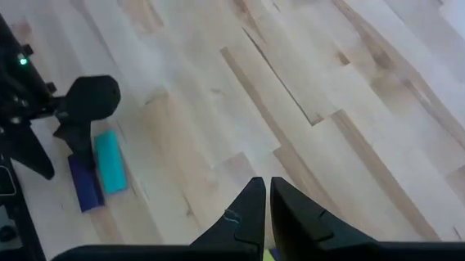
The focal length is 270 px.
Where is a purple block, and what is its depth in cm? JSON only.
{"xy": [88, 191], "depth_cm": 32.0}
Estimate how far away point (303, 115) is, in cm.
32.8
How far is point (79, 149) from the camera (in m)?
0.304
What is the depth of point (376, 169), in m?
0.306
